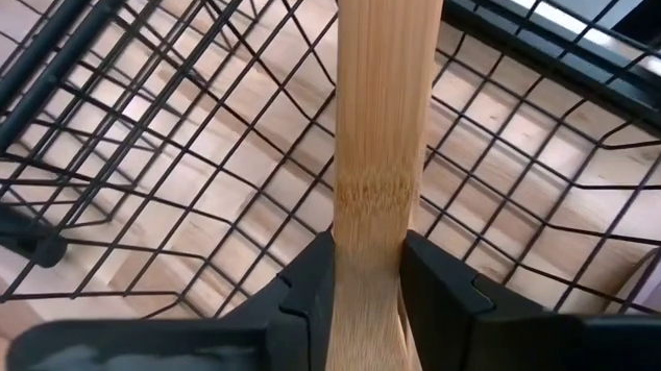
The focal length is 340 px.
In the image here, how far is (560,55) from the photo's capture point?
19.6 centimetres

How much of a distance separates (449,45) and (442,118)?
5.0 centimetres

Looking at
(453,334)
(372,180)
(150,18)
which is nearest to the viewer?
(453,334)

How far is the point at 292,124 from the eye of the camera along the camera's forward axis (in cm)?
22.8

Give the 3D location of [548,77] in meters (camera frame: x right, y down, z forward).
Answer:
(0.136, -0.067, 0.206)

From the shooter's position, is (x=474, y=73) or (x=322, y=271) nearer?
(x=322, y=271)

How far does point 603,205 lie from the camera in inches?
7.75

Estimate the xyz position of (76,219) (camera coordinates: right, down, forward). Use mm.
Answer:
(-175, 23, 235)

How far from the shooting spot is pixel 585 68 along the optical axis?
19.4cm

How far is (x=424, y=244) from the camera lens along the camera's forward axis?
9.3 cm

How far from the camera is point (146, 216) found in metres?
0.231

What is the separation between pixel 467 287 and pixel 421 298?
0.055 ft

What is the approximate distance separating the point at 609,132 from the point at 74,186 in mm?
345

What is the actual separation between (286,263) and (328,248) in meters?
0.131

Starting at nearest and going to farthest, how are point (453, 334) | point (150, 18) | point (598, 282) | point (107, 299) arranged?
point (453, 334)
point (598, 282)
point (107, 299)
point (150, 18)

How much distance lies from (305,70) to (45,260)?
21.3 centimetres

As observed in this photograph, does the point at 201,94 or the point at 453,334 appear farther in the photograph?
the point at 201,94

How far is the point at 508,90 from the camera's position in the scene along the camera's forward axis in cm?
20.9

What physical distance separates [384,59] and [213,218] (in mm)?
175

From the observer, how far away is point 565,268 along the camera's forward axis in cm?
19.7

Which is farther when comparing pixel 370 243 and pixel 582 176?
pixel 582 176

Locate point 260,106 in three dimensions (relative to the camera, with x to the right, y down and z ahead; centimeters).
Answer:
(-4.9, -5.5, 23.5)

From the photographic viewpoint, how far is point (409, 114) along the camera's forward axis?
3.42 inches
